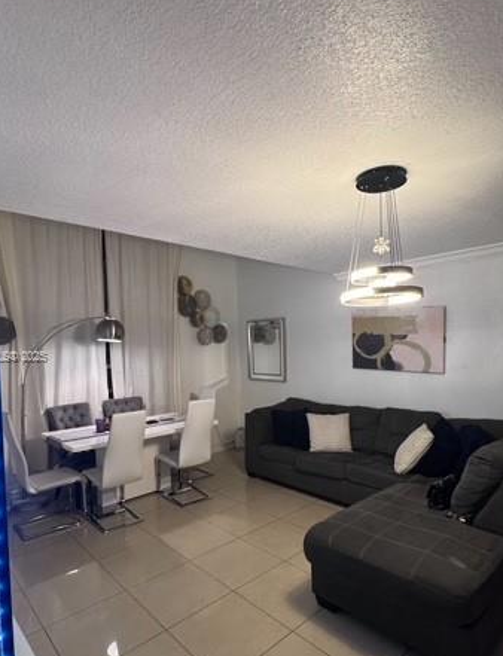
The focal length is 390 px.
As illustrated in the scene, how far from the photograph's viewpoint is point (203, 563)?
8.51ft

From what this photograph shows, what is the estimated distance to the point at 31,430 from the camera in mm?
3766

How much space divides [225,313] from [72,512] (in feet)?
10.7

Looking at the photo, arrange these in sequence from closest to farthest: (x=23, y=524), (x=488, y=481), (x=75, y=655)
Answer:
(x=75, y=655), (x=488, y=481), (x=23, y=524)

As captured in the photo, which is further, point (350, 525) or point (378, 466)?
point (378, 466)

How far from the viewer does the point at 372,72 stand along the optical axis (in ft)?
4.30

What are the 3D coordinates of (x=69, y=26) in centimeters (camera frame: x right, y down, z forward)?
(-49, -79, 109)

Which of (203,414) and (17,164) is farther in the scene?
(203,414)

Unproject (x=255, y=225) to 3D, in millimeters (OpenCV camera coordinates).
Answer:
(21, -702, 2790)

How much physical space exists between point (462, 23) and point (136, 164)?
4.33ft

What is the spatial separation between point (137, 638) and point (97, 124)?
95.5 inches

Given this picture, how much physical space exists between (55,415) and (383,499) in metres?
3.17

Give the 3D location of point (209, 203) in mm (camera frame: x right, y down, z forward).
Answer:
(-254, -724, 2358)

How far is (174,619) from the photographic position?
6.69ft

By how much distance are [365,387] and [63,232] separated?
367cm

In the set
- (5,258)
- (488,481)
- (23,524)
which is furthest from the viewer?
(5,258)

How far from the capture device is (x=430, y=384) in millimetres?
3886

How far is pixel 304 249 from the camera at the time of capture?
348cm

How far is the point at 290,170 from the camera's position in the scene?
1972mm

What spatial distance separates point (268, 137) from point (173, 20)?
25.5 inches

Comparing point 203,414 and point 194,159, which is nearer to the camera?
point 194,159

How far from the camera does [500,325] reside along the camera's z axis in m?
3.48

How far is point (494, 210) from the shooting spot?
2617 mm
